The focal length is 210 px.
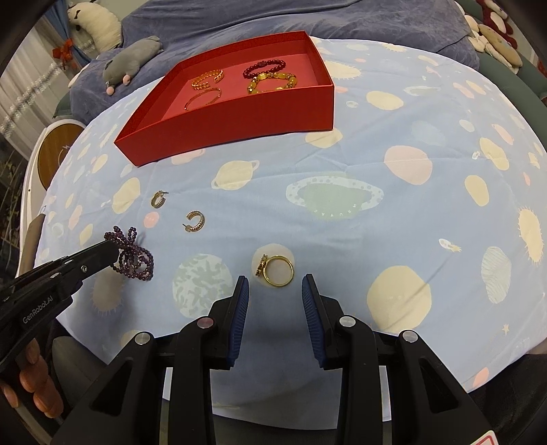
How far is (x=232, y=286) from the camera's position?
0.140 meters

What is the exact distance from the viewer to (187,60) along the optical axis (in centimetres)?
27.6

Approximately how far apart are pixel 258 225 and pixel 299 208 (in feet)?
0.105

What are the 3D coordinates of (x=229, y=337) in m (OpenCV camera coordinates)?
(-0.018, 0.041, 0.073)

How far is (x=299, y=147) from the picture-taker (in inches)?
7.06

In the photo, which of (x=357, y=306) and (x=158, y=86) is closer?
(x=357, y=306)

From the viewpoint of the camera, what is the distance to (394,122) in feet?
0.568

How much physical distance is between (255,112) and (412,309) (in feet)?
0.639

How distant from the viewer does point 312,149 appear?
0.175m

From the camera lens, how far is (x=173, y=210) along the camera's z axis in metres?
0.179

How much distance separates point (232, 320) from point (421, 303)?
116 millimetres

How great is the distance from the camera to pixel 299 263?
0.452 feet

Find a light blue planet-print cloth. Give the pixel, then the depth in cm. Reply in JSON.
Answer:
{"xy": [392, 212], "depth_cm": 13.8}

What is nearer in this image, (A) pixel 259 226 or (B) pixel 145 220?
(A) pixel 259 226

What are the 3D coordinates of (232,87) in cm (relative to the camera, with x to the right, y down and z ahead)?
(-6.3, -21.2, 25.9)

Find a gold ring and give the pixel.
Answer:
(278, 270)

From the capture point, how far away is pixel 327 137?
0.586 feet

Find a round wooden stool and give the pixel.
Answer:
(56, 156)

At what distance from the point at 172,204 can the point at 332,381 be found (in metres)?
0.193

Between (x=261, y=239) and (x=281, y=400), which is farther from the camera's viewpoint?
(x=261, y=239)
